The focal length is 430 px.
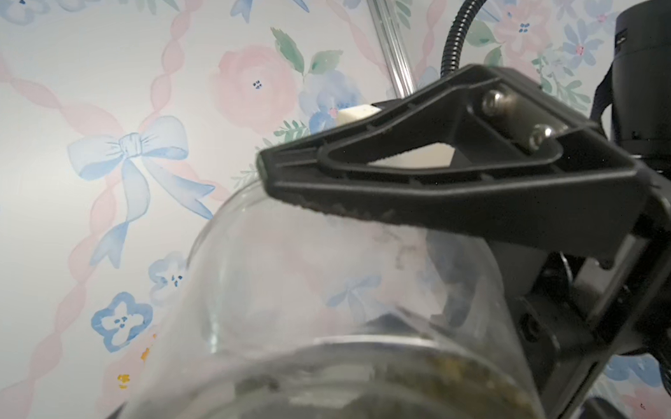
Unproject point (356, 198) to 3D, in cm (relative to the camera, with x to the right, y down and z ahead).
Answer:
(0.5, -0.2, 8.6)

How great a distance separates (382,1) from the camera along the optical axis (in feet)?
2.745

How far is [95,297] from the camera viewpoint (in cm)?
54.5

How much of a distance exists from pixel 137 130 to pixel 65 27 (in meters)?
0.145

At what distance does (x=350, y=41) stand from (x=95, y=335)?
1.986 feet

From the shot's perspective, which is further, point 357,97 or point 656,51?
point 357,97

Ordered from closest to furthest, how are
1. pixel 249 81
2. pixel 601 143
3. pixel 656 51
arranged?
pixel 601 143 → pixel 656 51 → pixel 249 81

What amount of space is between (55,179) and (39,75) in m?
0.122

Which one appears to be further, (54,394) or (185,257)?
(185,257)

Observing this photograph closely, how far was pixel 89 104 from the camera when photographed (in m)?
0.568

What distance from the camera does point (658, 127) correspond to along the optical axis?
5.93 inches

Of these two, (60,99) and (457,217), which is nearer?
(457,217)

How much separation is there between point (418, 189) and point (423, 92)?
3.8 centimetres

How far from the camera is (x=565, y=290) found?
5.05 inches

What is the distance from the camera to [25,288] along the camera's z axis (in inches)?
20.05

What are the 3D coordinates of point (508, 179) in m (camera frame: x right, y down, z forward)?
(0.036, -0.006, 0.084)

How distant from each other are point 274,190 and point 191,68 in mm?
623

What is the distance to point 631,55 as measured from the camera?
0.159 meters

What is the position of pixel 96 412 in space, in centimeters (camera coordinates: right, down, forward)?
(-26.5, 21.2, 53.0)

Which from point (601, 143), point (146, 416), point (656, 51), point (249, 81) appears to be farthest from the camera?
point (249, 81)

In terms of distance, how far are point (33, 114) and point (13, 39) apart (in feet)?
0.288

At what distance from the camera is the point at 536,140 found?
0.103 m

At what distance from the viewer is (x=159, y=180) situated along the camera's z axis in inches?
23.68
